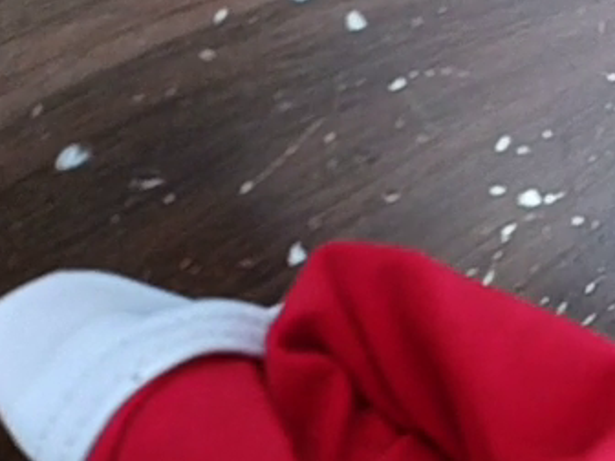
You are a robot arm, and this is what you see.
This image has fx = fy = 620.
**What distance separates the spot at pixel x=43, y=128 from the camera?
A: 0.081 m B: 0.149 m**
A

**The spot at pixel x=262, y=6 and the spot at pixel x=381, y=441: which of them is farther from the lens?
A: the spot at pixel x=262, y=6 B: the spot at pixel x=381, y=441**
A

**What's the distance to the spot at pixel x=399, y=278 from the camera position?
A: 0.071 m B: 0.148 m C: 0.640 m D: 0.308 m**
A

